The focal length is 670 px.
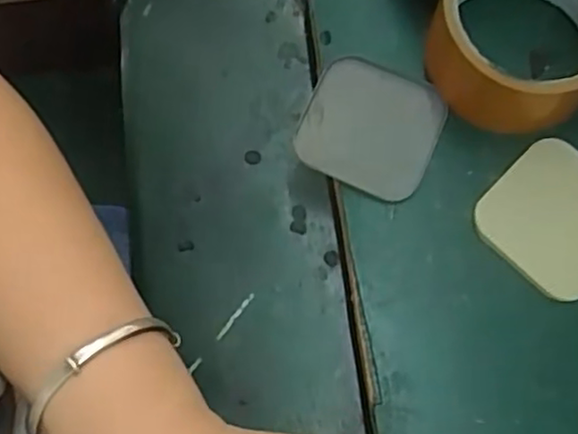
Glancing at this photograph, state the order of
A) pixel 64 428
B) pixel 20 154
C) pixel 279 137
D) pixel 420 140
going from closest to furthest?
pixel 64 428 < pixel 20 154 < pixel 420 140 < pixel 279 137

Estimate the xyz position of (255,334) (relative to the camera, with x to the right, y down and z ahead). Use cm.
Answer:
(-1.7, 5.8, 33.4)

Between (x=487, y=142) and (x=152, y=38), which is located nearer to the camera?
(x=487, y=142)

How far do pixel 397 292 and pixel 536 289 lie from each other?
6.5 cm

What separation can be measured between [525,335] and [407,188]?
0.286 feet

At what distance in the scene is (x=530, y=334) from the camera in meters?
0.308

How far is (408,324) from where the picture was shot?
31.0cm

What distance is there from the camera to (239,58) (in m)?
0.380

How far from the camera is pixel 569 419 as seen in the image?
299 millimetres

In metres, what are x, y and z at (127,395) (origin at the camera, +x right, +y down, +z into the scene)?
(-0.058, 0.064, 0.241)

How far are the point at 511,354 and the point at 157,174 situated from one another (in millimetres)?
199

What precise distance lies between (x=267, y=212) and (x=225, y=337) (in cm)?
6.8

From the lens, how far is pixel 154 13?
15.24 inches

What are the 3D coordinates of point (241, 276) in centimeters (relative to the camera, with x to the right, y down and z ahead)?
(-2.4, 3.0, 34.1)

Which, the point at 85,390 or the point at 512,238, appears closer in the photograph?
the point at 85,390

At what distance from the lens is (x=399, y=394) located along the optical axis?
30.2 cm

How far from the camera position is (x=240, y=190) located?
356mm

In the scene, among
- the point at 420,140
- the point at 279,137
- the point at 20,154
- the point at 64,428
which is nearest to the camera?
the point at 64,428

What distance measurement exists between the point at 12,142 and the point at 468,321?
0.723ft

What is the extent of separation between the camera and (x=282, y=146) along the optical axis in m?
0.362

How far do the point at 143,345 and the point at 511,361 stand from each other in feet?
0.541

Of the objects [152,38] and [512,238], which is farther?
[152,38]

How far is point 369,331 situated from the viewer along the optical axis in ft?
1.019
